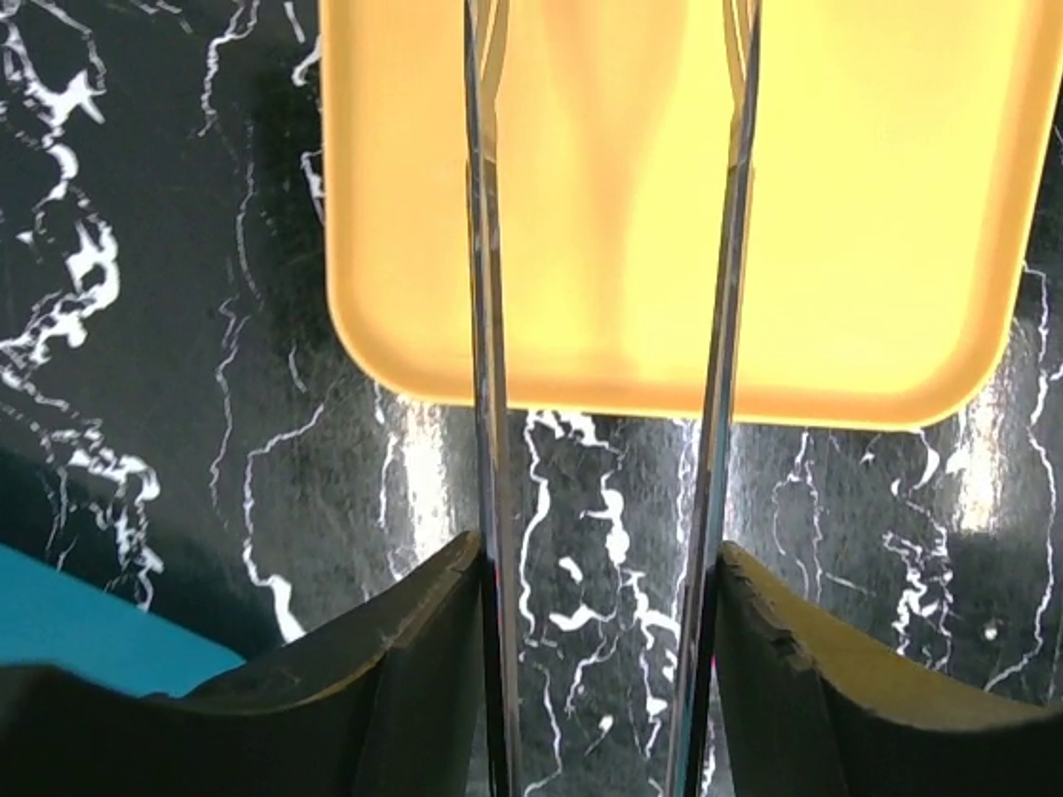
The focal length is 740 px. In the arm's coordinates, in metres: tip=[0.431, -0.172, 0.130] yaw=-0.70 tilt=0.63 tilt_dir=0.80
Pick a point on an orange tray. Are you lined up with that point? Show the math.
Orange tray: pixel (906, 115)
Spot straight below the gripper: (589, 438)
Offset right in the picture ≈ 0.100 m
Offset up in the picture ≈ 0.106 m
Picture right, in the arm's axes = (cos(yaw), sin(yaw)) = (cos(-0.70), sin(-0.70)) = (0.765, -0.644)
Picture up, in the arm's axes = (-sin(yaw), cos(yaw)) = (0.644, 0.765)
Move = offset right × picture right + offset up × picture up = 0.100 × (0.765, -0.644) + 0.106 × (0.644, 0.765) = (0.145, 0.017) m
New position = tip + move = (0.431, -0.172) + (0.145, 0.017) = (0.576, -0.155) m
Distance to move = √(0.145² + 0.017²) = 0.146 m
Lined up (within 0.02 m)? 0.146 ≥ 0.02, so no
